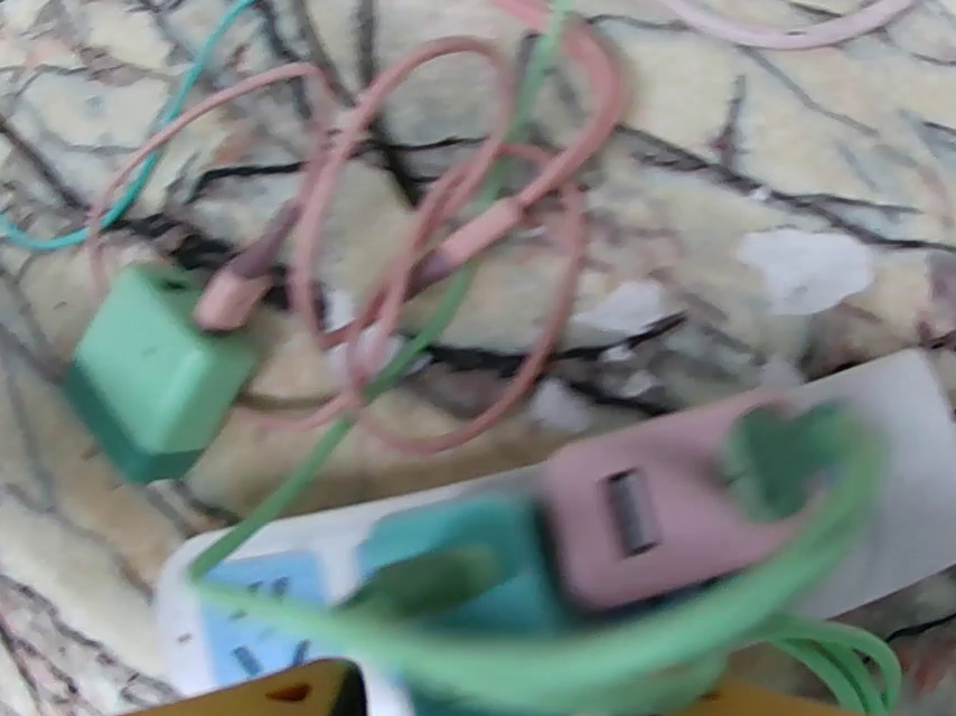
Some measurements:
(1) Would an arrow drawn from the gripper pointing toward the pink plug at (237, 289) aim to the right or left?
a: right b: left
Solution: b
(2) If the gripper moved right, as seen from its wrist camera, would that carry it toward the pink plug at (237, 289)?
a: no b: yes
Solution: a
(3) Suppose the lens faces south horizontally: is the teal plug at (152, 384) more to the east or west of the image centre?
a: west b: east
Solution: b
